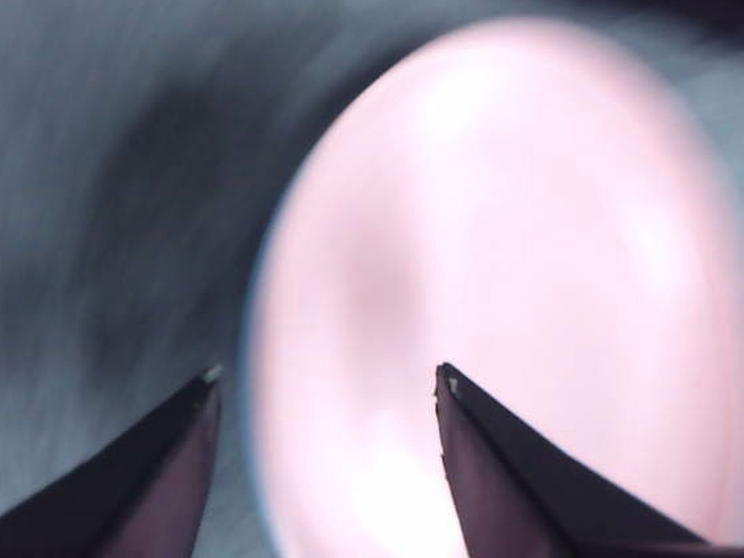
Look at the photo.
Input: How far do the arm's fingertips sit from the pink plate near (492, 267)?
Output: 10.6 centimetres
